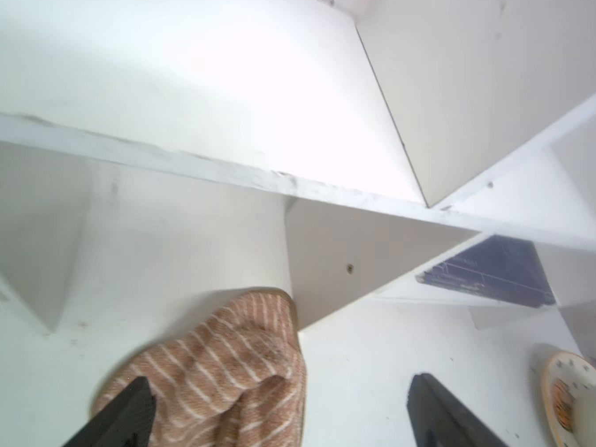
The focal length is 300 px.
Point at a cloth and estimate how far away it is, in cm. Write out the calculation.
Location: (232, 394)
Opposite edges: (102, 388), (306, 388)
Size in the image = 306 - 102 = 204 px
Real size ≈ 17.5 cm
Distance = focal length × real size / size in the image = 300 × 17.5 / 204 = 25.7 cm
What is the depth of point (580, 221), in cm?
20.4
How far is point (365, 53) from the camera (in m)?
0.197
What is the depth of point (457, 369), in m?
0.420
